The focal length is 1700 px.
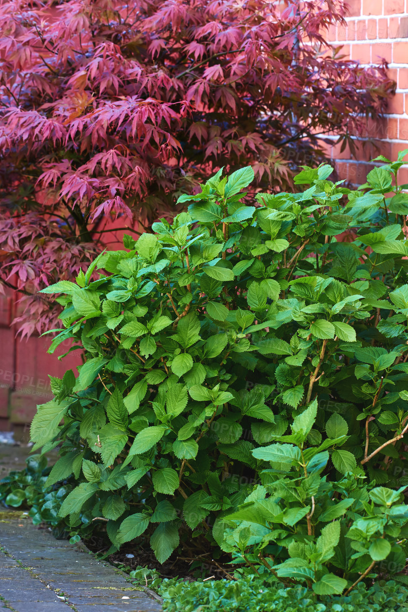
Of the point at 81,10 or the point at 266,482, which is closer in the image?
the point at 266,482

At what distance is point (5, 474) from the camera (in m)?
10.2

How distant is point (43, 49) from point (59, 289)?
1.86m

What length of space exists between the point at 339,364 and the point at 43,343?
5.01m

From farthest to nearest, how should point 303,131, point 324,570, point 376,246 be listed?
point 303,131, point 376,246, point 324,570

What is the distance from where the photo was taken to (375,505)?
20.1 feet

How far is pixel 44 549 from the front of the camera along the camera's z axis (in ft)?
24.5

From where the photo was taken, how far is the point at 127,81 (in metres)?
7.78

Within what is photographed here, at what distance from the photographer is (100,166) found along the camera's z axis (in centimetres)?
731

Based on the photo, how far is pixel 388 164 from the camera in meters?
7.78

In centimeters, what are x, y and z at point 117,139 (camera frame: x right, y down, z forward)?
(-37, -72, 735)

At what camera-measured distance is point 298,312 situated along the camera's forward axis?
6305 millimetres

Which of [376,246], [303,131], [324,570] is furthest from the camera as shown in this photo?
[303,131]

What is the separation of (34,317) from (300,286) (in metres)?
1.82

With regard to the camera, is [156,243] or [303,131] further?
[303,131]

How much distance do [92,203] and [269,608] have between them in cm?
238

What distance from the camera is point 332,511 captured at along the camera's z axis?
5.89 m

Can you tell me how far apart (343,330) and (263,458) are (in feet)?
1.99

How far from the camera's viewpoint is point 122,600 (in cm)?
621

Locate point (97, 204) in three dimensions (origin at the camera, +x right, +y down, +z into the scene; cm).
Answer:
(-49, -46, 779)

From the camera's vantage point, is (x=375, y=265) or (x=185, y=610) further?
(x=375, y=265)

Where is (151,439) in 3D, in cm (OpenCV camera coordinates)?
(-20, 50, 636)

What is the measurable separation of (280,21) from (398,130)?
1185 millimetres
